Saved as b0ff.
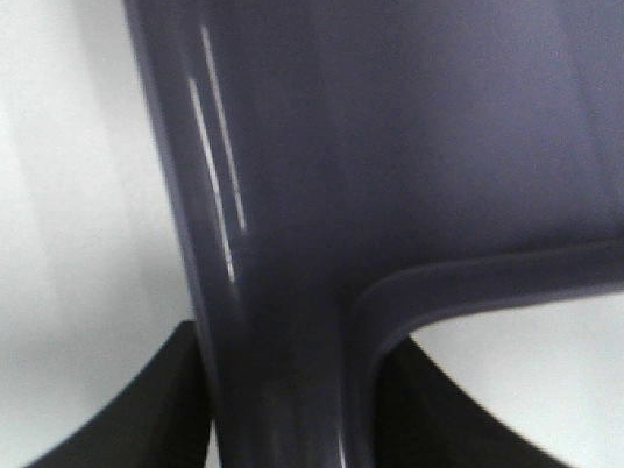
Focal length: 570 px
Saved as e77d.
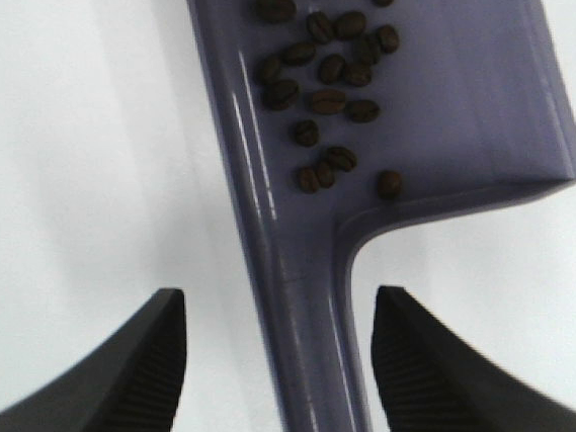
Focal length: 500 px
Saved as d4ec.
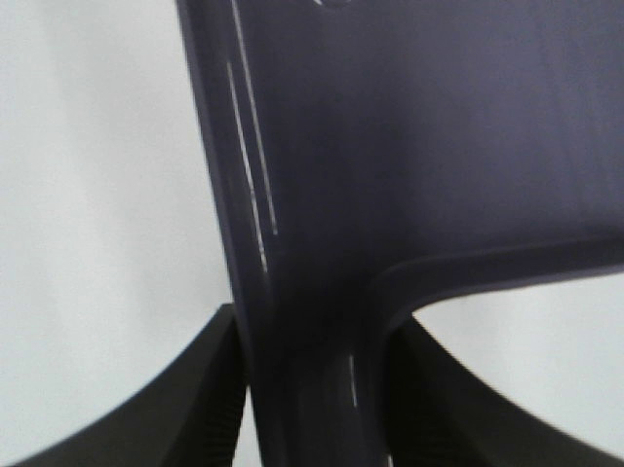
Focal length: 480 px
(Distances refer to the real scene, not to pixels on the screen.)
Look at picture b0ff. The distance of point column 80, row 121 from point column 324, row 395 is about 7.9 cm.
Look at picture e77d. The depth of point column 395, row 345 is 10.5 cm.
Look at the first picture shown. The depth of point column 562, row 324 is 13.3 cm.
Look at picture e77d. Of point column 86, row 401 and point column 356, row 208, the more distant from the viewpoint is point column 356, row 208.
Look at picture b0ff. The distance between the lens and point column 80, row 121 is 11.3 cm.
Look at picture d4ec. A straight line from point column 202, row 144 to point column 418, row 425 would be 16.8 cm long.
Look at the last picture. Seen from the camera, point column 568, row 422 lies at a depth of 23.7 cm.
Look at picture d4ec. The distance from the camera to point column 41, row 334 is 21.9 cm.
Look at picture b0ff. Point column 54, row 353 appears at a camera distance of 12.0 cm.
